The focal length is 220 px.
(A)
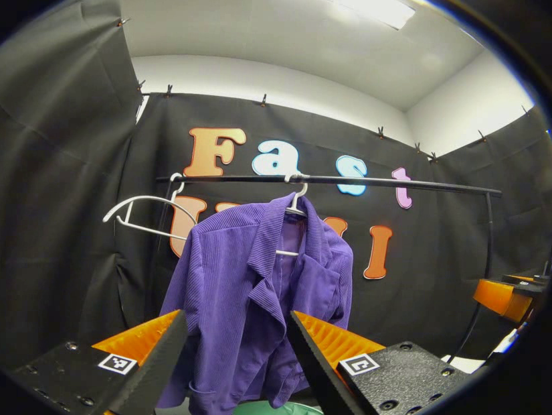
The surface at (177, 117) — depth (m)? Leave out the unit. 0.994
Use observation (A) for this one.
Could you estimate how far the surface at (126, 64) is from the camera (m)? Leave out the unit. 0.627
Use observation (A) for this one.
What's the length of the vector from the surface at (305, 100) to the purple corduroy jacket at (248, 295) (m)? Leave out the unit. 2.182
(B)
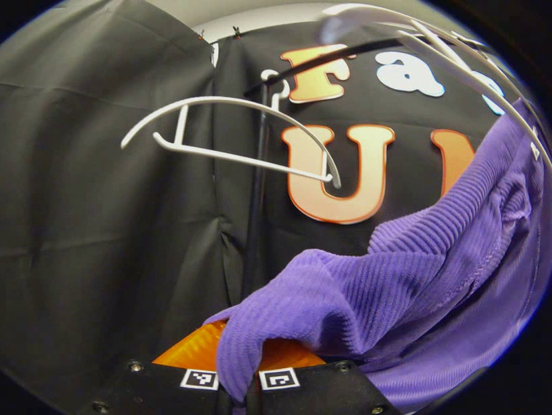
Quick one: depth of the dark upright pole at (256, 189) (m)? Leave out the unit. 0.315
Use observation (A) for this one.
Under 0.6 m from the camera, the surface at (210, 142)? No
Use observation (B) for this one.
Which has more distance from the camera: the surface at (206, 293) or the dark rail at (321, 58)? surface at (206, 293)
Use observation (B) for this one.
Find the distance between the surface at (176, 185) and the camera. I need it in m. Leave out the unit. 0.605
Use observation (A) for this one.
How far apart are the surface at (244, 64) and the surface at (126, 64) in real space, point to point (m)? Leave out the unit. 1.692
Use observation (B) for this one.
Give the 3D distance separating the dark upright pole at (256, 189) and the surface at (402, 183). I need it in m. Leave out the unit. 0.445
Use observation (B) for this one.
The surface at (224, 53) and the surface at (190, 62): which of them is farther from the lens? surface at (224, 53)
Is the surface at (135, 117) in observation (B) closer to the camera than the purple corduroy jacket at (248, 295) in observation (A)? No
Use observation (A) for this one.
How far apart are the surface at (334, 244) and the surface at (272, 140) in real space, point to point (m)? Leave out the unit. 0.776
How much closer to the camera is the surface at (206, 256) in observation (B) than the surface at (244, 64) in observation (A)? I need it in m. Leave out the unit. 1.229
